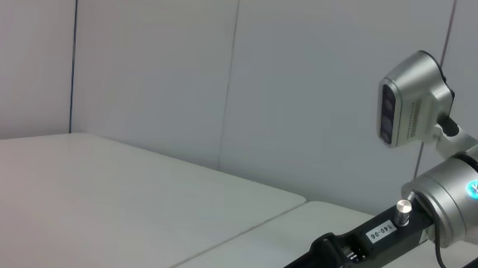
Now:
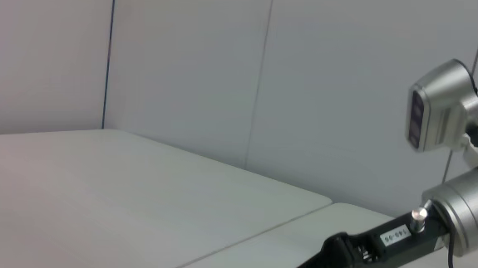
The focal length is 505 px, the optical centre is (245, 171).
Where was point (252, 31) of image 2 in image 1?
[220, 29]
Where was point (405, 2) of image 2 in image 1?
out of view
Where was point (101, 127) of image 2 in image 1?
[69, 131]
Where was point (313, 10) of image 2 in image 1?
[281, 7]
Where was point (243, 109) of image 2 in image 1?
[213, 109]
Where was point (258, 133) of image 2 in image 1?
[230, 132]
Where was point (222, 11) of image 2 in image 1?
[188, 9]
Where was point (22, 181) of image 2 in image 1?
out of view
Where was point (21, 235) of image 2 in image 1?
out of view
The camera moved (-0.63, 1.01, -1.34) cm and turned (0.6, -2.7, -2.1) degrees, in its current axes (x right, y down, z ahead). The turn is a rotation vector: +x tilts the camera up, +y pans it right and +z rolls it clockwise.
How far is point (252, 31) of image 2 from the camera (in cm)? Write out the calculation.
In image 1: (220, 29)
Lens distortion: small
With the camera's turn undone = (220, 29) rotated by (-0.6, 2.7, 2.1) degrees = (249, 34)
Disparity in x = 249 − 252 = -3 px, too small to triangulate
Estimated depth ≈ 98.6 cm
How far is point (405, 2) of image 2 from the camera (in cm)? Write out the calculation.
In image 1: out of view, so can't triangulate
Estimated depth ≈ 83.9 cm
